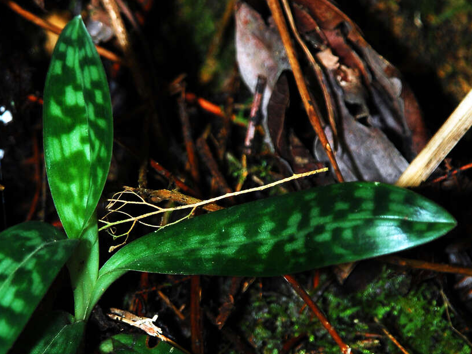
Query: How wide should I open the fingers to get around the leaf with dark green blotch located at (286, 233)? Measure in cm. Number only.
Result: 2
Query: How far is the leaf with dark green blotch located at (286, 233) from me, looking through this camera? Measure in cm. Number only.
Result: 24
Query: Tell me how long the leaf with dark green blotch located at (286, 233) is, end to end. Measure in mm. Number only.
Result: 90
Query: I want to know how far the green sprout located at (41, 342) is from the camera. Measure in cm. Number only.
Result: 24
